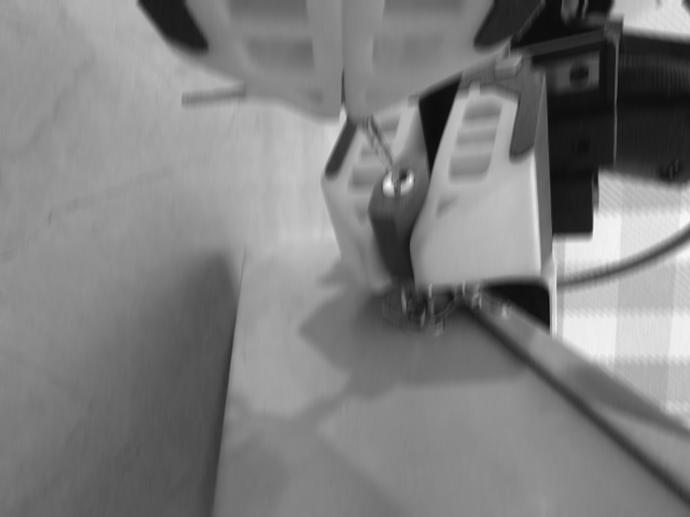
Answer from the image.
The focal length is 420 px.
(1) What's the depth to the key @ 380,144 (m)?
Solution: 0.108 metres
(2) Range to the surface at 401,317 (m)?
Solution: 0.121 metres
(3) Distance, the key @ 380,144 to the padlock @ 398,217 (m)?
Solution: 0.022 metres
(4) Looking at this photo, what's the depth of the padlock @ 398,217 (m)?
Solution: 0.098 metres
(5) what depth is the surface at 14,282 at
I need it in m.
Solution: 0.111 metres
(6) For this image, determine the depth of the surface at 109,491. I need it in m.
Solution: 0.140 metres
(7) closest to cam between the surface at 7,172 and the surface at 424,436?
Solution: The surface at 424,436
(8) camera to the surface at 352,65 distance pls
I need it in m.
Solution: 0.068 metres
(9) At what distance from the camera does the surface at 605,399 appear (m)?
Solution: 0.081 metres
